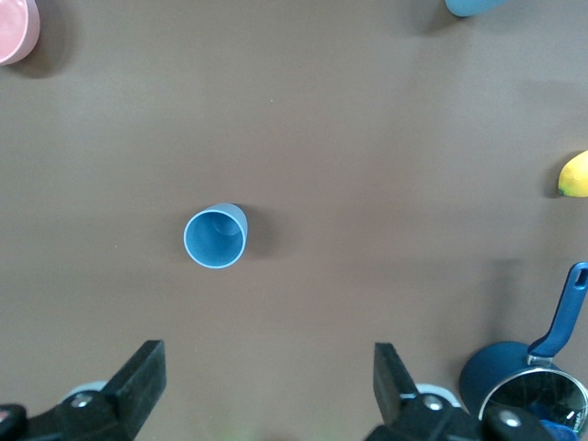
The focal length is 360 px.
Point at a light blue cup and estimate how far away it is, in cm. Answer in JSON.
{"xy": [215, 234], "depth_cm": 54.9}
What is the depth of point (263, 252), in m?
0.570
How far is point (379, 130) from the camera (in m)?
0.522
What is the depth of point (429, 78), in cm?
50.5
